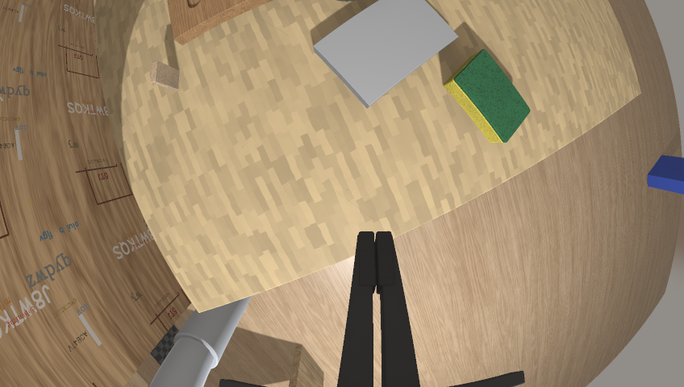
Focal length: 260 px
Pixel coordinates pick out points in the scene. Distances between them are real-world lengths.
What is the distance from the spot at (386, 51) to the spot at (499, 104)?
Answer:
~0.154 m.
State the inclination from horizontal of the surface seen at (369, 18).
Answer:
~0 deg.
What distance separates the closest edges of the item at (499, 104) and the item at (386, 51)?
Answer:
~0.032 m.
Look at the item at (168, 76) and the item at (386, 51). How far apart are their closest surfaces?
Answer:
~0.191 m.
